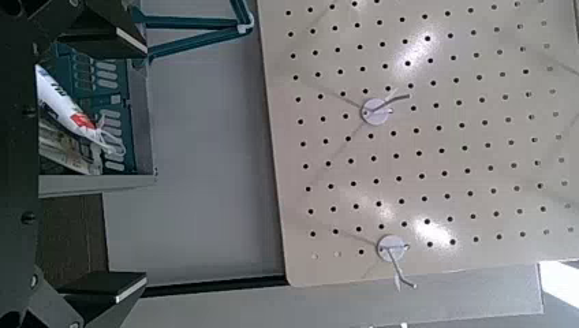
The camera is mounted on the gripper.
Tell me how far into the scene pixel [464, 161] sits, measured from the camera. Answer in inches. approximately 14.5in
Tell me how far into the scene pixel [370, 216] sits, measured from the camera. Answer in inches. approximately 14.7in
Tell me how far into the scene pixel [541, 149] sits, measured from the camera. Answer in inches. approximately 14.4in
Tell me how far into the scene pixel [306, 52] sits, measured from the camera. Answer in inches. approximately 15.0in
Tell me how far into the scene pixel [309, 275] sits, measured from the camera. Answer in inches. approximately 14.8in
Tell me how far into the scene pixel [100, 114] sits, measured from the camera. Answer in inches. approximately 11.6in
